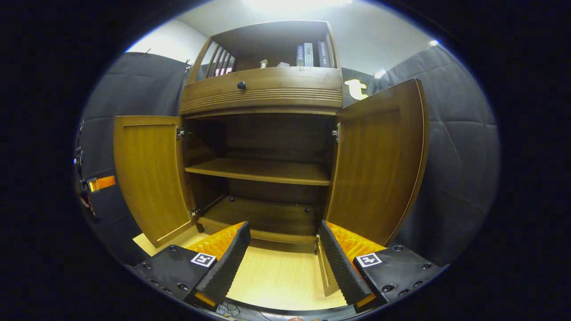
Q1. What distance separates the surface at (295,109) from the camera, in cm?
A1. Around 34.9 cm.

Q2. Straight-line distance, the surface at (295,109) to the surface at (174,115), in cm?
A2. Around 111.7 cm.

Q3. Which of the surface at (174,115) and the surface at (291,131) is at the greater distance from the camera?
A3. The surface at (174,115).

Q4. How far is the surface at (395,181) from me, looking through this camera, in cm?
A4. Around 12.0 cm.

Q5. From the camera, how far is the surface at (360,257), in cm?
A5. Around 6.2 cm.

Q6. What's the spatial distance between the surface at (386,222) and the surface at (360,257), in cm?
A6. Around 9.2 cm.

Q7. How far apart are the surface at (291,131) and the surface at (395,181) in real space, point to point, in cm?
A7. Around 60.3 cm.

